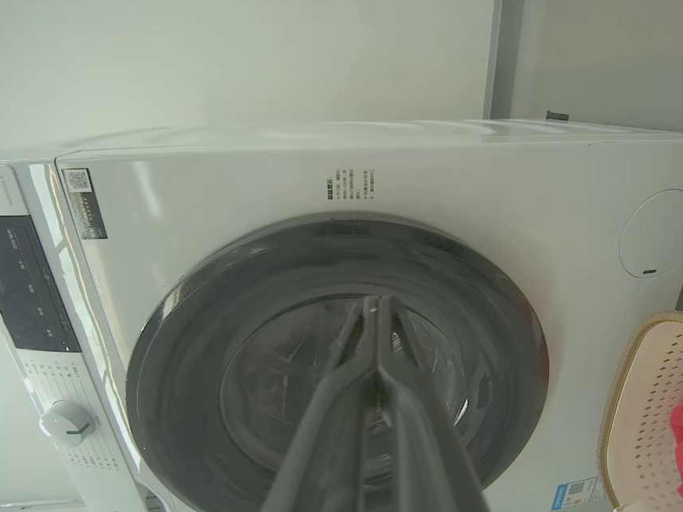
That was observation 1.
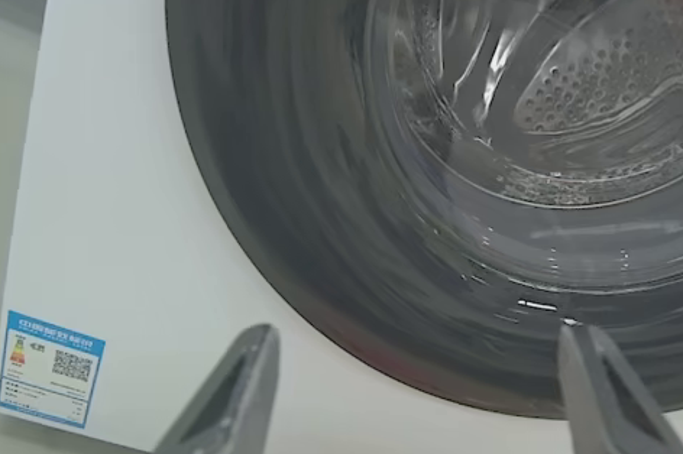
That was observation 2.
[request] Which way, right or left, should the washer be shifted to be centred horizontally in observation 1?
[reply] right
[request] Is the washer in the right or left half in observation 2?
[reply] right
